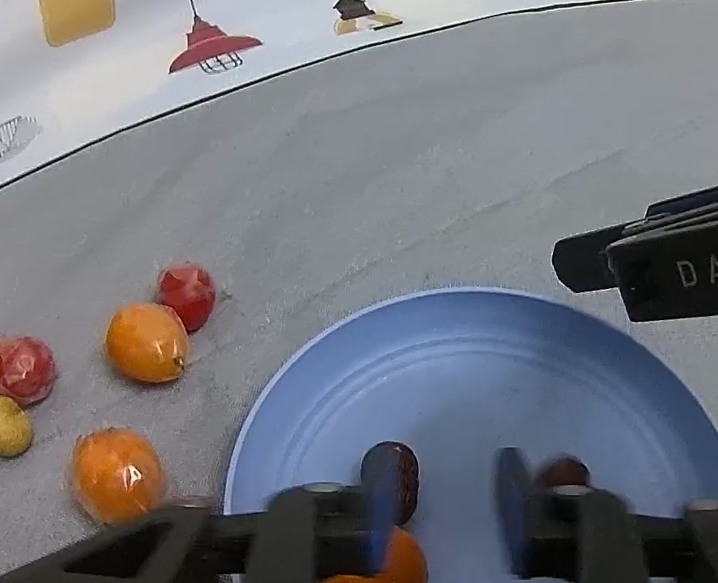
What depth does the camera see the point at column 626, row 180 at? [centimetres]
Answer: approximately 37.5 centimetres
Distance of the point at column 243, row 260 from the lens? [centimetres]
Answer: approximately 32.6 centimetres
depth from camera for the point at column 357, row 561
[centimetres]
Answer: approximately 9.9 centimetres
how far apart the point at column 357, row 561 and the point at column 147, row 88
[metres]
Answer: approximately 0.432 metres
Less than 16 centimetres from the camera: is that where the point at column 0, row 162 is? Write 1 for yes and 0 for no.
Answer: 0
